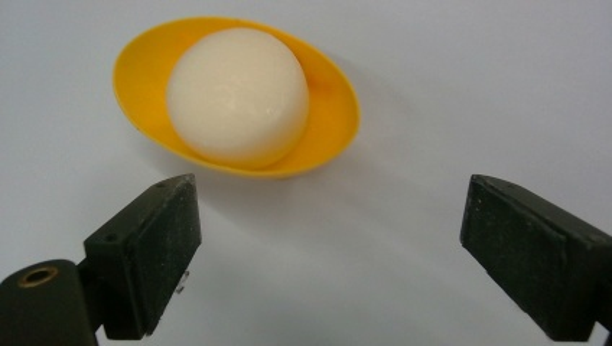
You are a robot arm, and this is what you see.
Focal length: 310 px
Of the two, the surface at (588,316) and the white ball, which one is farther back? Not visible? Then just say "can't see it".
The white ball.
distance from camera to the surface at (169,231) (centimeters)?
Around 7.8 cm.
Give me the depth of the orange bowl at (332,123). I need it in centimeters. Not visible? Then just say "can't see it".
Around 17.2 cm.
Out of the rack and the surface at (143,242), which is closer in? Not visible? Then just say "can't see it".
can't see it
